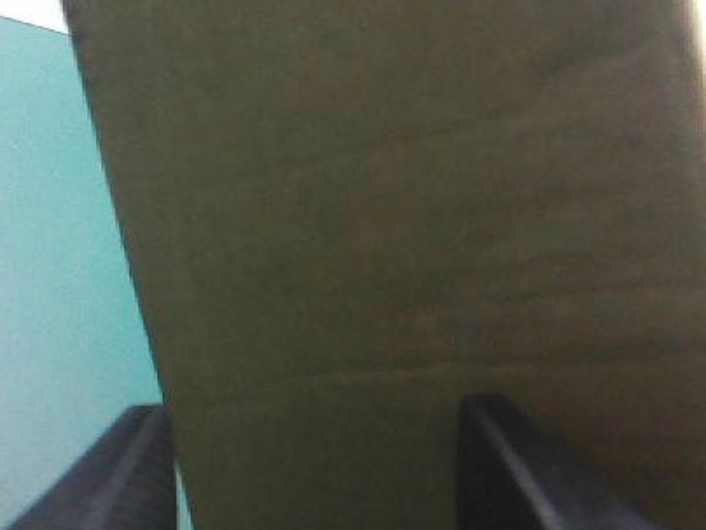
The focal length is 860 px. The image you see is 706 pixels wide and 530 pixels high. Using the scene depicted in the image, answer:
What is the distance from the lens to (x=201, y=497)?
0.14 m

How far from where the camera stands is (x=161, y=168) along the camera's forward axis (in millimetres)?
128

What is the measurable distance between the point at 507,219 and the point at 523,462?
31 mm

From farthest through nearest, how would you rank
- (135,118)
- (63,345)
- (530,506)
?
(63,345) → (135,118) → (530,506)

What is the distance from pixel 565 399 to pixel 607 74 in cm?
4.1

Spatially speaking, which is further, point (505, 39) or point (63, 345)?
point (63, 345)

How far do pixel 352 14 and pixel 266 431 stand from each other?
0.208 feet

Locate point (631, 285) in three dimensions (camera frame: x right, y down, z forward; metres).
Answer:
(0.034, 0.002, 0.107)

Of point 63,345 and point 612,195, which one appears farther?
point 63,345

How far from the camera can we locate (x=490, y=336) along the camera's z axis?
11.6 cm

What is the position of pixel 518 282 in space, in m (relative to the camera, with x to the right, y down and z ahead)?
(0.021, 0.002, 0.113)

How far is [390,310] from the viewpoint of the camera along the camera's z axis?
121 millimetres

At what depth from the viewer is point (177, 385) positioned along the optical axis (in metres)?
0.14

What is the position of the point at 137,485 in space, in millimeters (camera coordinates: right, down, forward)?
(-24, 25, 97)

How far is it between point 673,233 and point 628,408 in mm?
23

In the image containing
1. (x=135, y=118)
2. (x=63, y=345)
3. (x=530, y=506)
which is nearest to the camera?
(x=530, y=506)

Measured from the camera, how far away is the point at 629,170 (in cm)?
10.4

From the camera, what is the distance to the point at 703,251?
104 millimetres

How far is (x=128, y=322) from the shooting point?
0.56 meters

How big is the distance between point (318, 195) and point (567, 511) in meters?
0.05

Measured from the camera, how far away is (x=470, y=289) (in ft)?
0.38

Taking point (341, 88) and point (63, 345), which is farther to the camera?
point (63, 345)

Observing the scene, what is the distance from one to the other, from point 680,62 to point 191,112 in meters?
0.07
